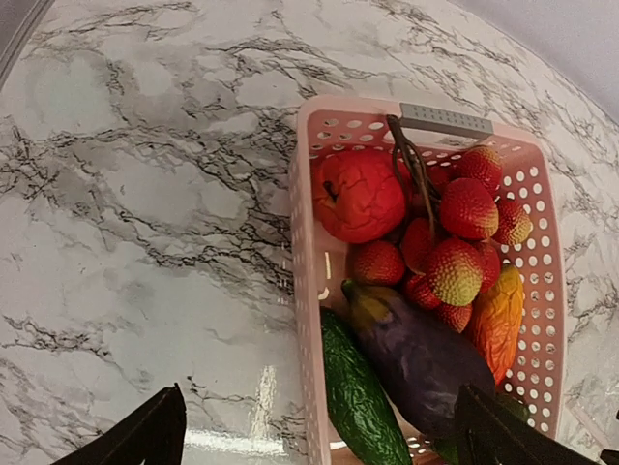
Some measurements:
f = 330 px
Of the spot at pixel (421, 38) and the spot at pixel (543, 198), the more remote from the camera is the spot at pixel (421, 38).
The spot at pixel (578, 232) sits 13.6in from the camera.
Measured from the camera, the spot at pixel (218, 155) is 9.3in away.
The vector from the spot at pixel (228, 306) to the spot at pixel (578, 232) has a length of 17.3in.
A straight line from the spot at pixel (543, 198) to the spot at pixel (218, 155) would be 10.4in long.
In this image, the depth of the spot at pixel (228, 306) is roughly 8.8in.
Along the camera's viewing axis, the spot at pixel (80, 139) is 8.1in out.
